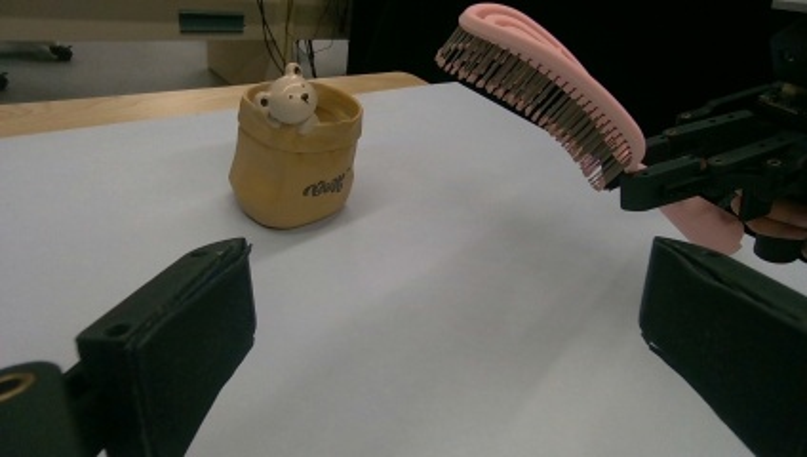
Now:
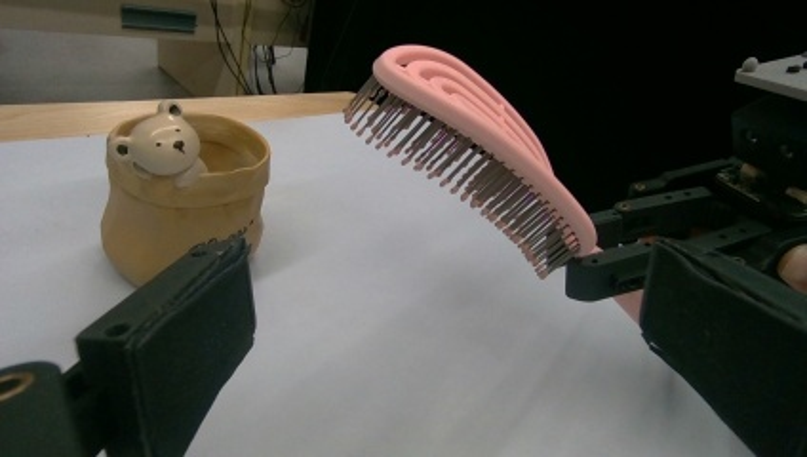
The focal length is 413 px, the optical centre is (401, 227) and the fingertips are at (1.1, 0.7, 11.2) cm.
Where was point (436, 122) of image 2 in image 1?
[513, 58]
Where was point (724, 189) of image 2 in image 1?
[765, 108]
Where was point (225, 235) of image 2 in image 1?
[329, 178]
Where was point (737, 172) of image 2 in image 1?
[778, 92]
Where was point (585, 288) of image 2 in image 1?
[637, 199]
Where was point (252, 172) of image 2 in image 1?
[351, 124]
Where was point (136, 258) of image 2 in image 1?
[263, 198]
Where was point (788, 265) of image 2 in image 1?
out of view
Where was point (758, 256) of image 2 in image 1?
[793, 156]
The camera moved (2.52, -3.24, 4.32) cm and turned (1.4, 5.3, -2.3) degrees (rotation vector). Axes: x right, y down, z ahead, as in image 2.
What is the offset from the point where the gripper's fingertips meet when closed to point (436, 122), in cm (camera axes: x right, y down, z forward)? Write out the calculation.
Same point in image 1: (513, 58)
Lens distortion: small
With the camera's turn undone = (513, 58) rotated by (-1.4, -5.3, 2.3) degrees = (478, 77)
Disparity in y = 77 − 122 = -45 px
Pixels from centre = 77 − 227 = -150 px
Depth = (focal length × move down − pixels from centre × move ahead) / disparity = (413 × (-3.24) − (-150) × 4.32) / (-45) = (-1338.12 − (-648)) / (-45) = -690.12 / (-45) = 15.3 cm
Right of the camera = (x − centre x) × depth / focal length = (436 − 401) × 15.3 / 413 = 1.3 cm
Down from the camera = (y − centre y) × depth / focal length = (122 − 227) × 15.3 / 413 = -3.9 cm
Offset = (right, down, depth) − fingertips = (1.3, -3.9, 15.3) − (1.1, 0.7, 11.2) = (0.2, -4.6, 4.1) cm
Between the fingers? no
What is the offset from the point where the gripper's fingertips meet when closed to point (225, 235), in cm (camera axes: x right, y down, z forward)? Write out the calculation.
Same point in image 1: (329, 178)
Lens distortion: small
With the camera's turn undone = (329, 178) rotated by (-1.4, -5.3, 2.3) degrees = (291, 184)
Disparity in x = 291 − 225 = 66 px
Pixels from centre = 291 − 401 = -110 px
Depth = (focal length × move right − pixels from centre × move ahead) / disparity = (413 × 2.52 − (-110) × 4.32) / 66 = (1040.76 − (-475.2)) / 66 = 1515.96 / 66 = 23.0 cm
Right of the camera = (x − centre x) × depth / focal length = (225 − 401) × 23.0 / 413 = -9.8 cm
Down from the camera = (y − centre y) × depth / focal length = (235 − 227) × 23.0 / 413 = 0.4 cm
Offset = (right, down, depth) − fingertips = (-9.8, 0.4, 23.0) − (1.1, 0.7, 11.2) = (-10.9, -0.3, 11.8) cm
Between the fingers? no
